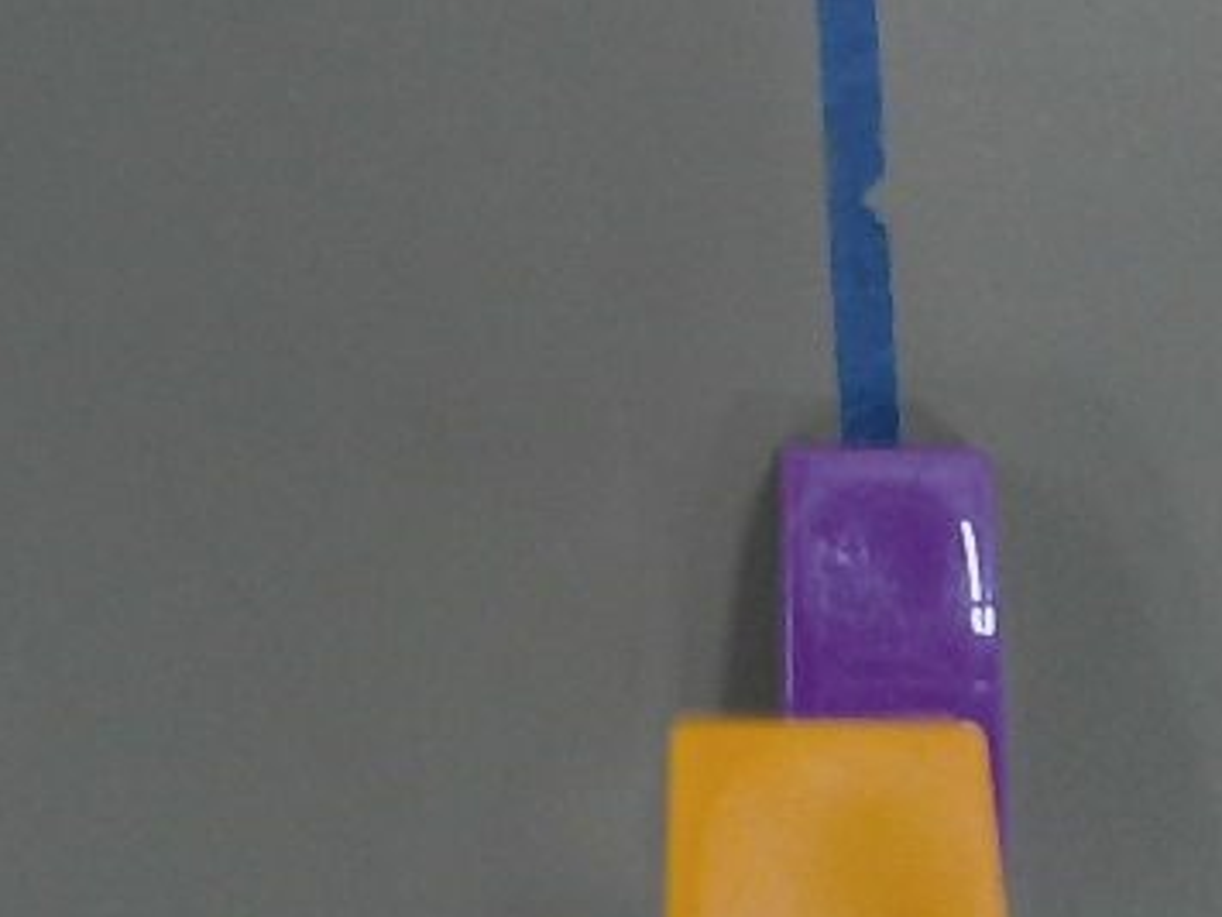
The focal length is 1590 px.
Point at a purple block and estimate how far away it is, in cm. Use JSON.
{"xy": [890, 571], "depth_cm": 22.8}
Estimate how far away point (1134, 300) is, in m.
0.257
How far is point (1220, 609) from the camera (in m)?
0.254
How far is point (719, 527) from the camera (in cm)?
25.7
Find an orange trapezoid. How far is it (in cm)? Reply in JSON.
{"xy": [839, 891], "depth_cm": 15.0}
